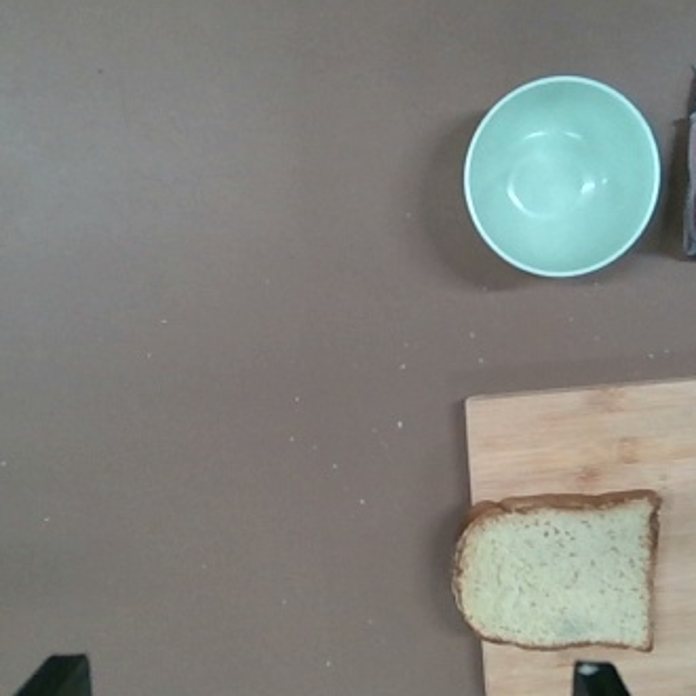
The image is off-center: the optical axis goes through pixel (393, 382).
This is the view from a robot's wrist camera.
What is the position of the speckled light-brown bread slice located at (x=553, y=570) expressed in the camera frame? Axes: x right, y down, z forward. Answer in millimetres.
(111, 130, 567)

